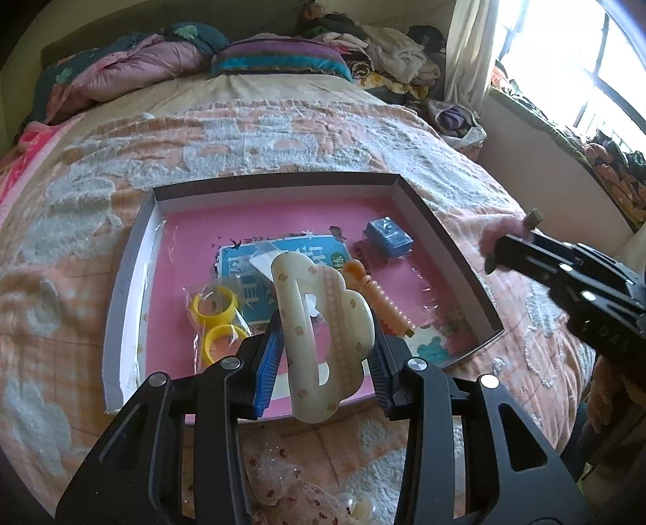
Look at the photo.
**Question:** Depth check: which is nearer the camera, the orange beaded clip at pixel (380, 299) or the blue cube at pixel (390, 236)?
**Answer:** The orange beaded clip is closer to the camera.

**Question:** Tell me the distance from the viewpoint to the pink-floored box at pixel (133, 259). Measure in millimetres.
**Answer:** I'd say 173 millimetres.

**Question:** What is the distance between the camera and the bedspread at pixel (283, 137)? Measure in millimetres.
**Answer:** That's 394 millimetres.

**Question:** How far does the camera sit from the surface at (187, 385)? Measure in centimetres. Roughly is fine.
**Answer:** The depth is 7 centimetres.

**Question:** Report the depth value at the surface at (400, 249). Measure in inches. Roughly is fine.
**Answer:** It's roughly 9 inches from the lens.

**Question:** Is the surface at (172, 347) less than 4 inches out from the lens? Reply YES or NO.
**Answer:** NO

